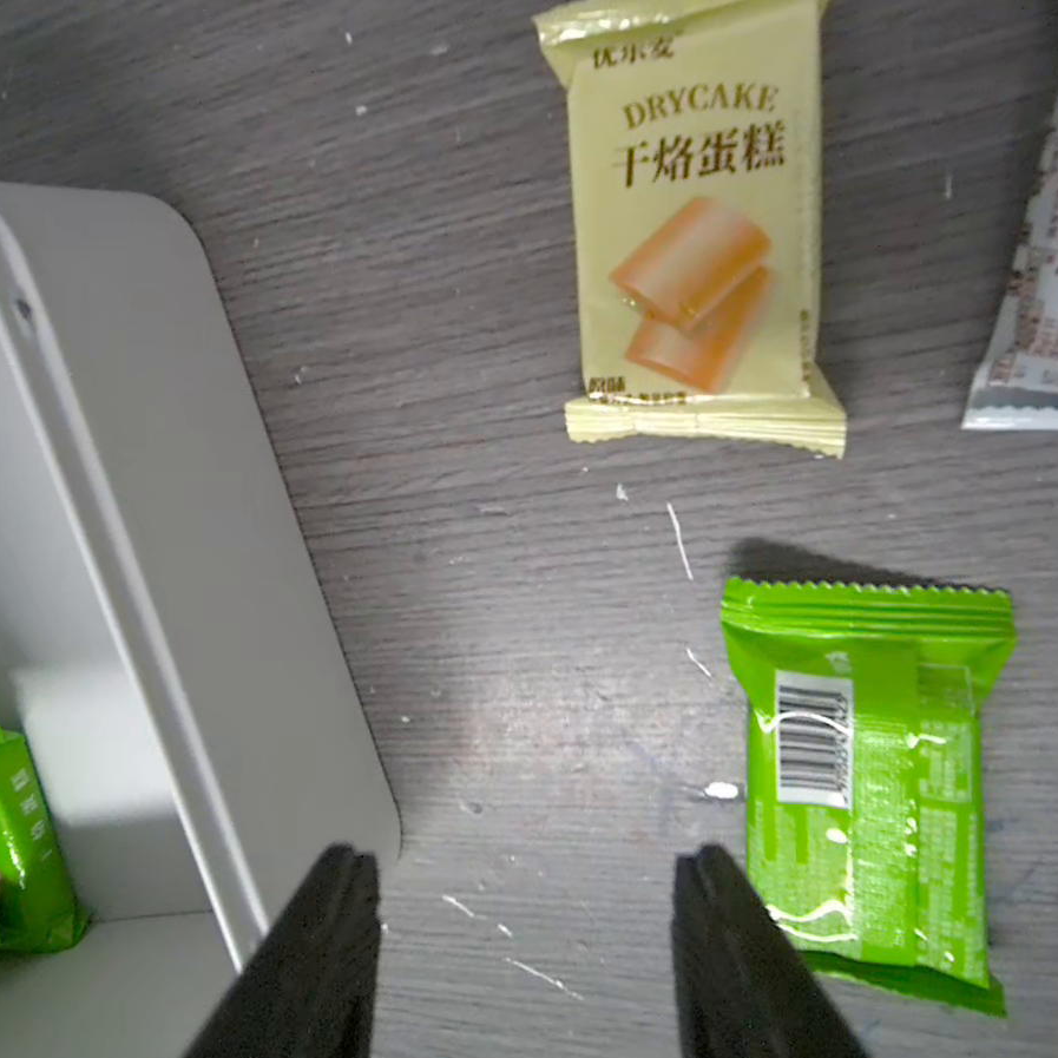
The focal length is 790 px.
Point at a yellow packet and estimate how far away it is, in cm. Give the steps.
Pixel: (687, 67)
Edge pixels: (573, 182), (820, 182)
Apparent span = 820 − 573 = 247 px
Real span ≈ 4.5 cm
Distance = focal length × real span / apparent span = 790 × 4.5 / 247 = 14.4 cm
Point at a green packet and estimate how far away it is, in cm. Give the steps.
Pixel: (867, 668)
Edge pixels: (858, 980), (869, 586)
Apparent span = √((869 − 858)² + (980 − 586)²) = 394 px
Real span ≈ 7.9 cm
Distance = focal length × real span / apparent span = 790 × 7.9 / 394 = 15.8 cm
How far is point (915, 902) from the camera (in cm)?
16.0
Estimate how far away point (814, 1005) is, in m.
0.07
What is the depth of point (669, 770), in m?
0.19
